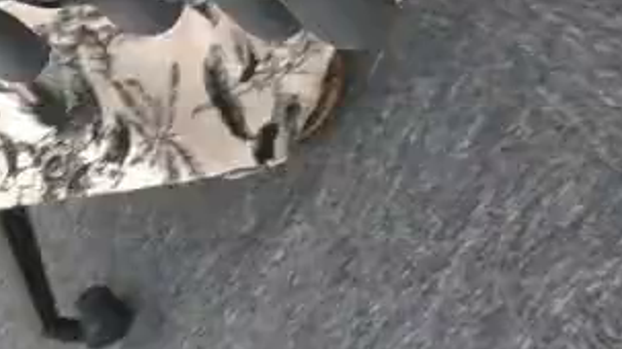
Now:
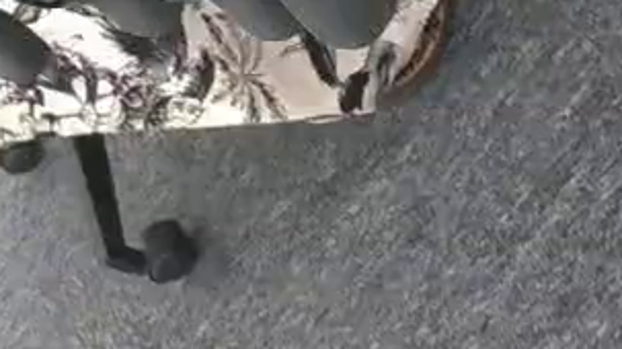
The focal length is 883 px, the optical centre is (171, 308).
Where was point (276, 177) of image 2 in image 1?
[199, 233]
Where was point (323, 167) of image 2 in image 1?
[243, 219]
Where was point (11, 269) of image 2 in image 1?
out of view
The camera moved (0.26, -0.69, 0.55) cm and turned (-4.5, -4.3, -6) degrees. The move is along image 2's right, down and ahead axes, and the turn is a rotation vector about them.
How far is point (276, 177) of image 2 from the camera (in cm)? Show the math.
Match in image 1: (199, 233)
Lens distortion: small
Corrected for the turn = (199, 233) rotated by (4.5, 4.3, 6) degrees = (278, 169)
Parallax in y = 169 - 177 = -8 px, too small to triangulate
Depth ≈ 68.5 cm
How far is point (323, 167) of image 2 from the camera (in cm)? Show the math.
Match in image 1: (243, 219)
Lens distortion: small
Corrected for the turn = (243, 219) rotated by (4.5, 4.3, 6) degrees = (324, 159)
Parallax in y = 159 - 167 = -8 px, too small to triangulate
Depth ≈ 64.6 cm
